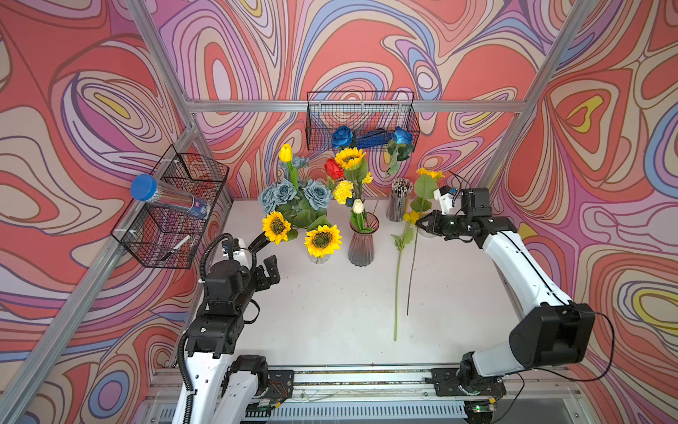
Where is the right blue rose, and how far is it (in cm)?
(400, 147), 77.6 cm
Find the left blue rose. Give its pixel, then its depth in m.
(342, 136), 0.755 m
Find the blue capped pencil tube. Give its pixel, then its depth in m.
(144, 187), 0.640 m
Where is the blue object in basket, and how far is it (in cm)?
(378, 137), 90.8 cm
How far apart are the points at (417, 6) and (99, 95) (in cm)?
85.1
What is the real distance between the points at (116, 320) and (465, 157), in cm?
128.9
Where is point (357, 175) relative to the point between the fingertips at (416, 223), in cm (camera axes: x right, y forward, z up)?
-19.2, -6.1, 14.2
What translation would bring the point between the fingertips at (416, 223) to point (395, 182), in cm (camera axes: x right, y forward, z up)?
-2.5, 19.8, 16.0
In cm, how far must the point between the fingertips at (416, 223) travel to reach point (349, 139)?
33.4
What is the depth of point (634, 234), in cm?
58.5
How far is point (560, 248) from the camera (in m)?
0.79
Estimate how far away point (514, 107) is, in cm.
91.2
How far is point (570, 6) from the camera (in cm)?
71.8
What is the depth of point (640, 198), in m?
0.58
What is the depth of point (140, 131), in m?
0.72
